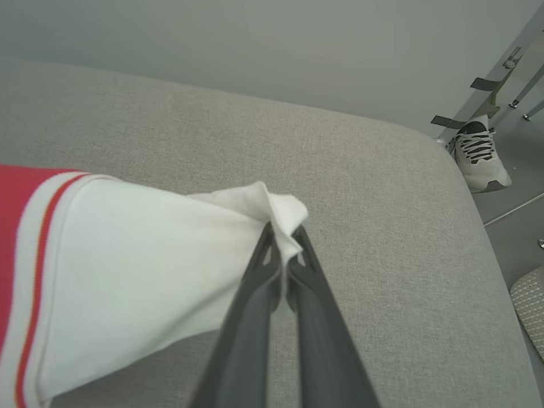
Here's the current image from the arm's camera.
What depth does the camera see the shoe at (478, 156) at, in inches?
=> Around 28.3 in
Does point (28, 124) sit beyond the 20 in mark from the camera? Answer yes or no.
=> No
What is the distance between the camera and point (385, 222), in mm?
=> Around 304 mm
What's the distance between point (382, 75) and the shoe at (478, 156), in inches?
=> Around 16.3 in
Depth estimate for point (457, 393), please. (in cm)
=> Around 22.2 cm
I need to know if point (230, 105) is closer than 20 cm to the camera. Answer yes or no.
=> No
